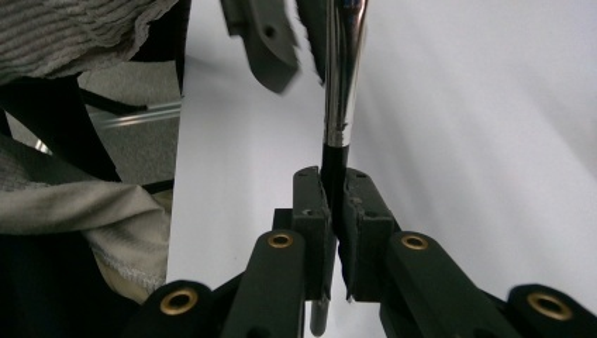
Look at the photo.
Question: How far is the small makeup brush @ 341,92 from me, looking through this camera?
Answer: 7.4 cm

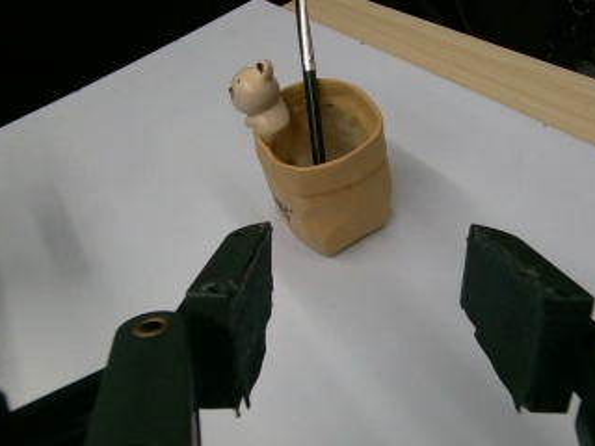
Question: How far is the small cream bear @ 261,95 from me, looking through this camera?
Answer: 20.9 cm

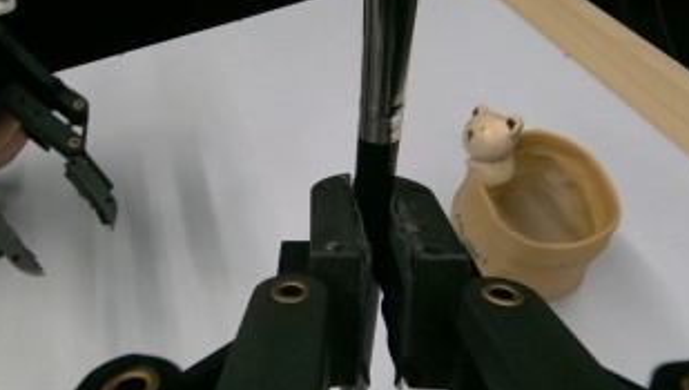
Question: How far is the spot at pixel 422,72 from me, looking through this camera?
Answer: 42.9 cm

